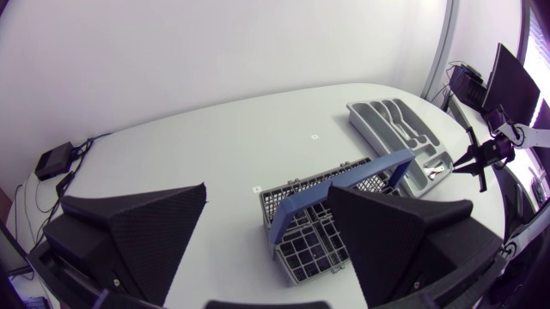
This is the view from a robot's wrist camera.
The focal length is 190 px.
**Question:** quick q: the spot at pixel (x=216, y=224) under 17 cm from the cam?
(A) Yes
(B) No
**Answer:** B

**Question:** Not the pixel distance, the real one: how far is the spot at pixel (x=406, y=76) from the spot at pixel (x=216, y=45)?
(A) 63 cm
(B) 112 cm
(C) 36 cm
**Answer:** B

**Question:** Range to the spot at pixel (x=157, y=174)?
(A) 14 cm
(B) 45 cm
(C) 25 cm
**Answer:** B

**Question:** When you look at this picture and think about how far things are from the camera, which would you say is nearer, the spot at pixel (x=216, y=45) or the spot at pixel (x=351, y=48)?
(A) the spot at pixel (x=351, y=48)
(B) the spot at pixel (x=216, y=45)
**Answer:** B

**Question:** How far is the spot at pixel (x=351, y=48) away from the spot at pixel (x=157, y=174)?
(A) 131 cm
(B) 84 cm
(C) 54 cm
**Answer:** B

